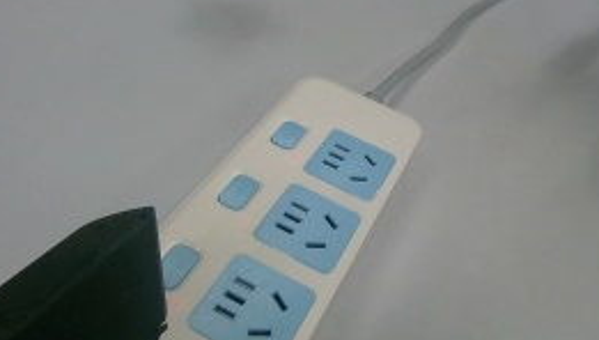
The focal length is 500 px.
Is the strip at (292, 246) nearer to the point the photo was taken from than the spot at (450, 260)? Answer: Yes
What's the 3D distance the spot at (411, 338) to the strip at (292, 246)? Answer: 6.5 centimeters
Find the distance between the spot at (411, 338) and the camera. Answer: 20.5 centimeters
Pick the farther one: the spot at (423, 122) or the spot at (480, 12). Answer: The spot at (480, 12)
If you stretched a string from the spot at (512, 5) straight to the spot at (450, 260), how long would it be? Answer: 28.3 centimeters
Tell me which of the spot at (512, 5) and the spot at (196, 196) is more distant from the lens. Answer: The spot at (512, 5)
Along the viewing direction, how far away is the spot at (196, 47)? Answer: 32.3 centimeters
